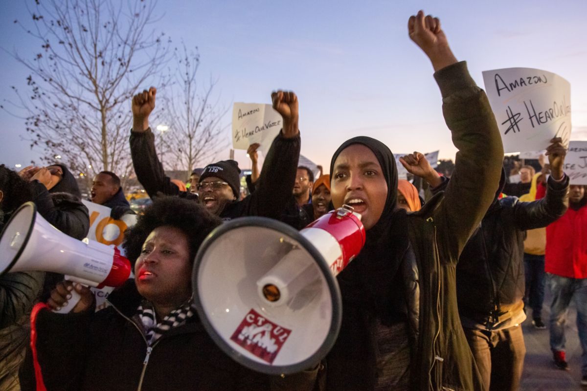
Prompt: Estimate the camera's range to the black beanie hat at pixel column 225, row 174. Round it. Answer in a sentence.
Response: The black beanie hat at pixel column 225, row 174 has a depth from the camera of 2.4 m.

